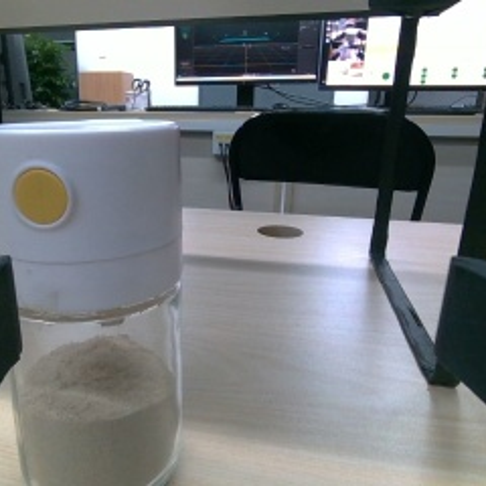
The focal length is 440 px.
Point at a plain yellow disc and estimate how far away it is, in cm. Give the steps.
Pixel: (41, 197)
Edge pixels: (41, 169), (41, 223)
Size in the image = 223 - 169 = 54 px
Actual size ~ 1.5 cm
Distance from the camera = focal length * actual size / size in the image = 440 * 1.5 / 54 = 12.2 cm
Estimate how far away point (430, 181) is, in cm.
97.3
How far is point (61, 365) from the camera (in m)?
0.135
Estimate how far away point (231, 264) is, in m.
0.417
